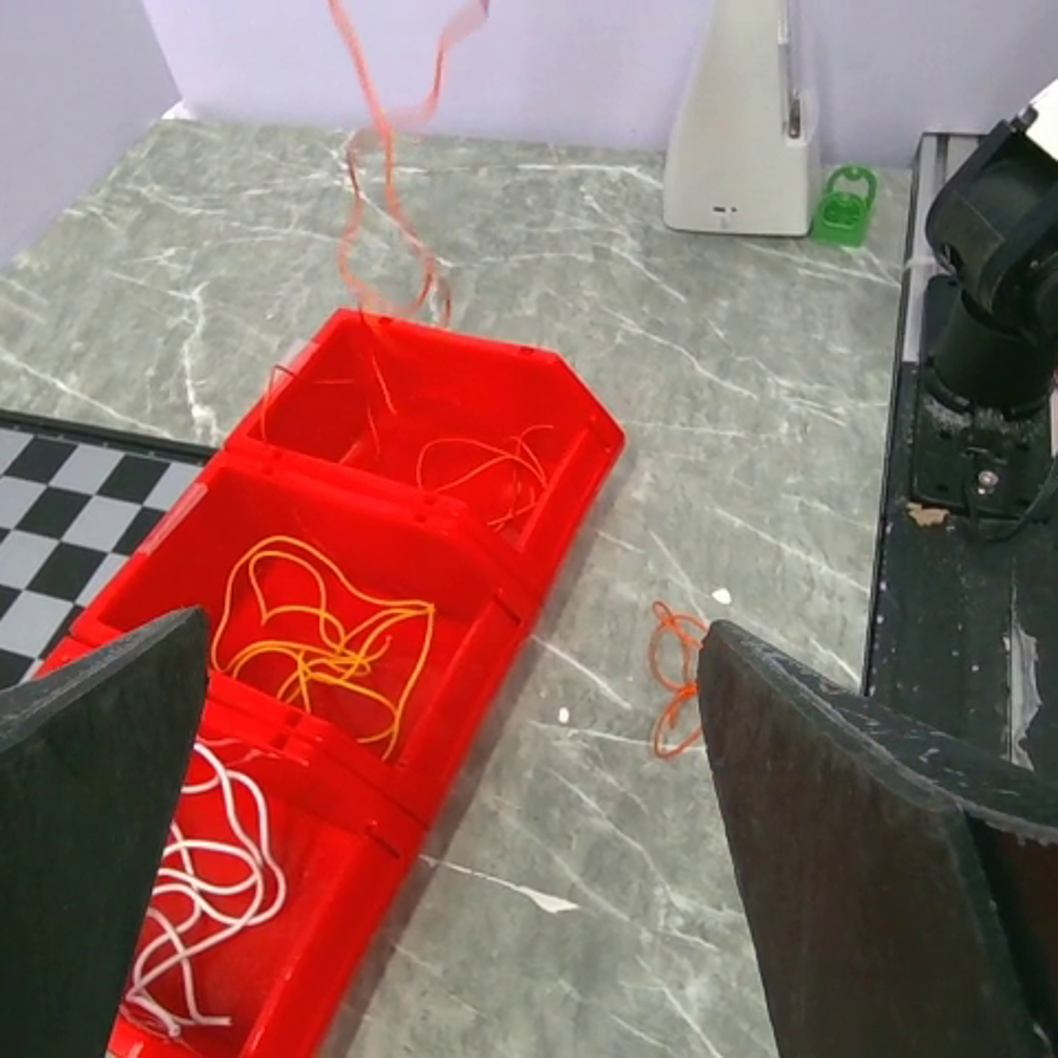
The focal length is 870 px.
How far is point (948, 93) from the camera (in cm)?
65.2
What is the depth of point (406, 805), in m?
0.358
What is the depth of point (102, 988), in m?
0.110
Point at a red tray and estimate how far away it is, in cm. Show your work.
Position in the image: (391, 402)
Endpoints: (298, 356), (594, 498)
Size in the image = √((594 - 298)² + (498 - 356)²) = 328 px
Actual size ≈ 18.3 cm
Distance from the camera = focal length · actual size / size in the image = 870 · 18.3 / 328 = 48.5 cm
